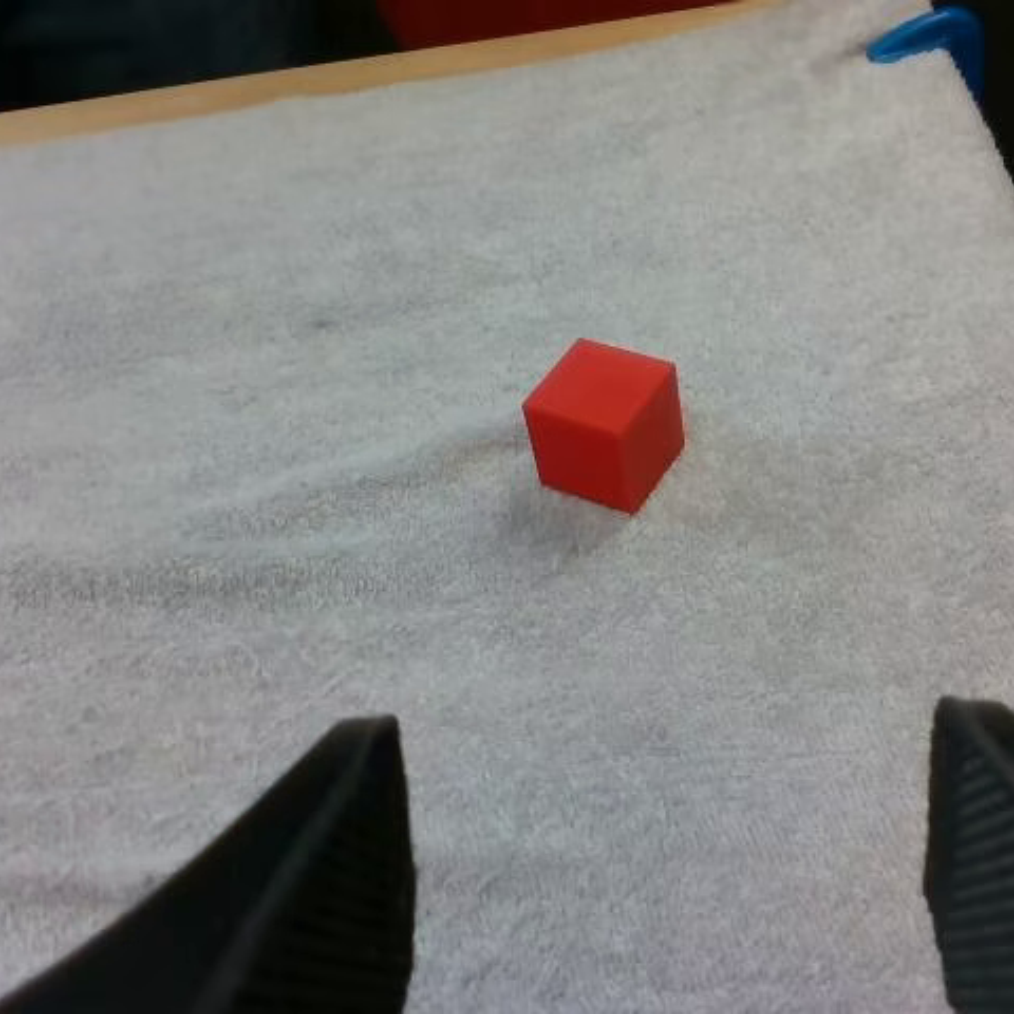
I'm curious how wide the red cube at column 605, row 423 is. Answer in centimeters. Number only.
5.9
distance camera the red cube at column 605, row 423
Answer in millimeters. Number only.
419
